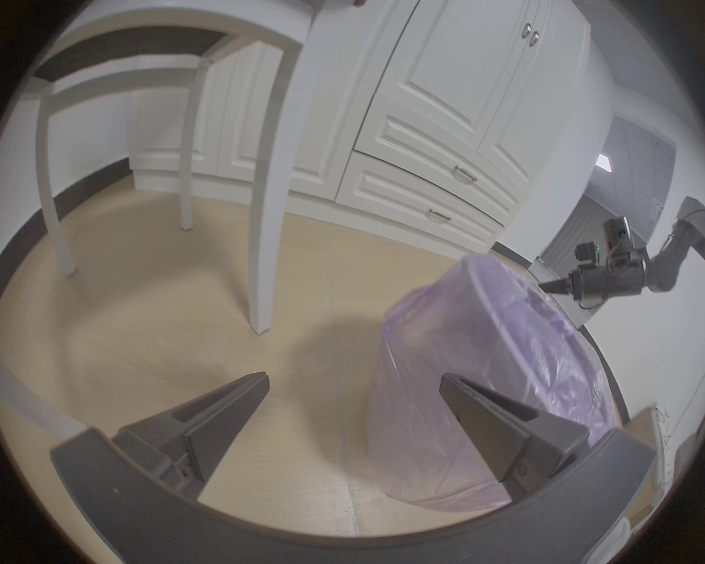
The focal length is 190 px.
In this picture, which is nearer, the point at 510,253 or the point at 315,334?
the point at 315,334

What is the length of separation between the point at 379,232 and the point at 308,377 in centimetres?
59.9

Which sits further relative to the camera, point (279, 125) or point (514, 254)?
point (514, 254)

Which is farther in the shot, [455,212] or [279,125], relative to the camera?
[455,212]

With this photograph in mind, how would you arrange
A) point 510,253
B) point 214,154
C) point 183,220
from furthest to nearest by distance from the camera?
point 510,253, point 214,154, point 183,220

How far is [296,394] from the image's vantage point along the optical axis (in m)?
0.236

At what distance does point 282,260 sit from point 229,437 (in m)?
0.416

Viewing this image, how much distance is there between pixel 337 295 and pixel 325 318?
0.075 meters

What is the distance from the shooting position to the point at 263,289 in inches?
8.81

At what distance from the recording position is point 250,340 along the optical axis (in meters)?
0.268

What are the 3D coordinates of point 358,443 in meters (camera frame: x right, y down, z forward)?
(0.010, 0.219, 0.210)

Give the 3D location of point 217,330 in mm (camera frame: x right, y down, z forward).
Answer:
(-210, 75, 256)

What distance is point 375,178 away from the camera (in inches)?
22.39

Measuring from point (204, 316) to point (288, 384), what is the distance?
176 millimetres

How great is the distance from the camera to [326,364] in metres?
0.287

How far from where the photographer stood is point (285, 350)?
0.279 meters

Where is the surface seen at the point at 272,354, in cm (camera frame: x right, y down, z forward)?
(-12.1, 10.9, 26.6)

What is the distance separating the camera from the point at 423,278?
612 mm

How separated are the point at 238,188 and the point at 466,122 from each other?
0.782 meters

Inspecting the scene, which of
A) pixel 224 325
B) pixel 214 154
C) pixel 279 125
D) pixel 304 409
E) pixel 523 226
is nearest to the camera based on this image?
pixel 279 125

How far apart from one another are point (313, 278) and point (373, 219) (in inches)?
15.00

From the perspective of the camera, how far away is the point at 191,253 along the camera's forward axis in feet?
1.125

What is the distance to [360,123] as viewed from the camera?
446 millimetres
